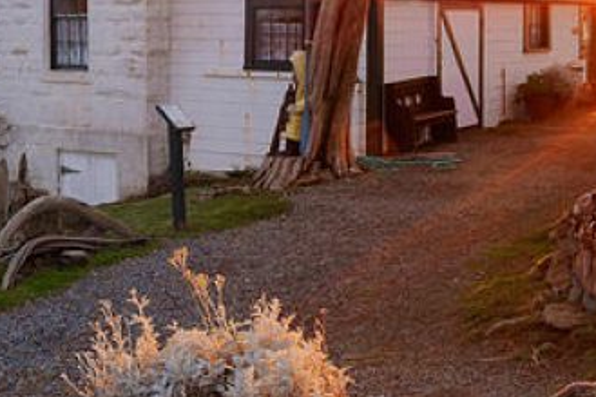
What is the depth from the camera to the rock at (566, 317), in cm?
925.0
